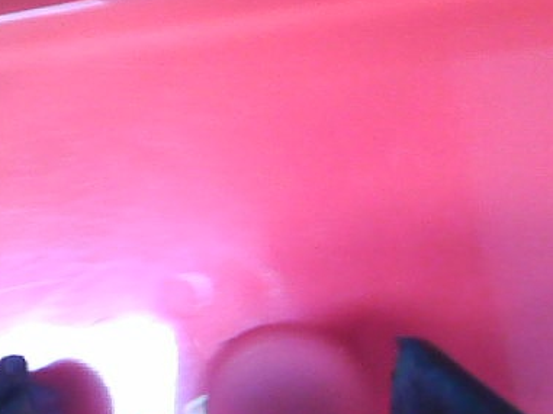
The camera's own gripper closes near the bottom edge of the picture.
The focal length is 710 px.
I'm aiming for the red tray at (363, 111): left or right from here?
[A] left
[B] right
[B]
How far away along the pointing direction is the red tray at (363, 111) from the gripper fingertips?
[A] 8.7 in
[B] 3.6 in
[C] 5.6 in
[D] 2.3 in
[C]
